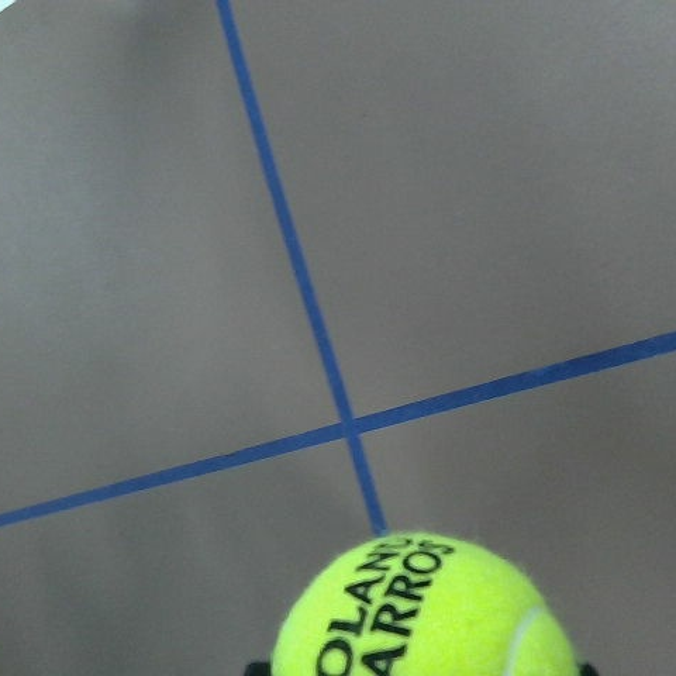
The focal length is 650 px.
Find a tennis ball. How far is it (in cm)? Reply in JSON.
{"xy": [409, 604], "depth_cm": 12.4}
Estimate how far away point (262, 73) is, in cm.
47.1
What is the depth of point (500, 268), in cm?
40.1
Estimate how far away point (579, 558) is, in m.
0.387
